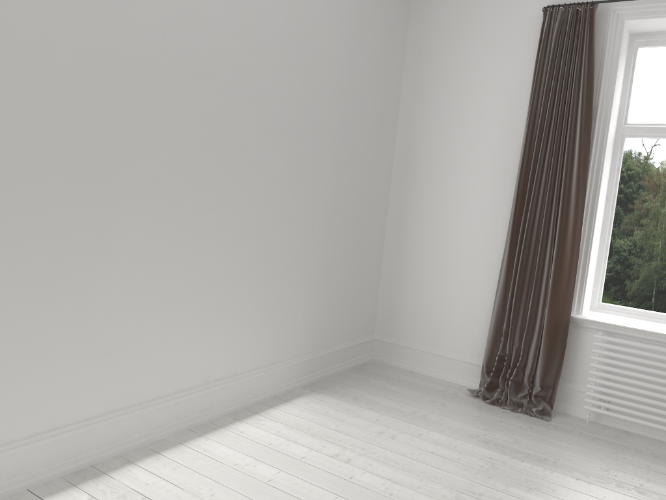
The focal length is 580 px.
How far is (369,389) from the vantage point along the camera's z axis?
4.00 meters

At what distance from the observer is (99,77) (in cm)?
239

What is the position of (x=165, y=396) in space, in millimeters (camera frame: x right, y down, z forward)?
(-852, 743, 2936)

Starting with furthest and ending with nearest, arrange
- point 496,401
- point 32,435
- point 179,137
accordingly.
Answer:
point 496,401, point 179,137, point 32,435

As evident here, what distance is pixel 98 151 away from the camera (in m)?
2.44

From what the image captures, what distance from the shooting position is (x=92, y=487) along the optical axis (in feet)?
7.93

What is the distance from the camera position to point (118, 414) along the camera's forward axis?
2.70 m

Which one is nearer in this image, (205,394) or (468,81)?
(205,394)

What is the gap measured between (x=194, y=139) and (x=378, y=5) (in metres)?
2.00

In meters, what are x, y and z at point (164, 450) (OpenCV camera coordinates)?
(-0.82, 0.98, 2.80)

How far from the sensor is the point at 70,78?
229 centimetres

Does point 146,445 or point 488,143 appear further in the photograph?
point 488,143

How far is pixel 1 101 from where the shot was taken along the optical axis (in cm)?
209

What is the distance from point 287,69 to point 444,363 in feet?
8.05

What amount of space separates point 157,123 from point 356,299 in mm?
2241

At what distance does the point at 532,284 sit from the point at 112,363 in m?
2.71

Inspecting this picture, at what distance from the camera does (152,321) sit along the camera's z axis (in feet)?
9.19

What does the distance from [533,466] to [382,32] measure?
3.04m

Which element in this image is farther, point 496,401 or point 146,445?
point 496,401

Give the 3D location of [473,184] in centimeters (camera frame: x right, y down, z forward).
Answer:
(103, -48, 425)

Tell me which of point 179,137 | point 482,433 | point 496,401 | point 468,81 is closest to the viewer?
point 179,137

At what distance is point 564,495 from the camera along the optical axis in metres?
2.77

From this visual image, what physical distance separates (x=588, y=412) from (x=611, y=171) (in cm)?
165
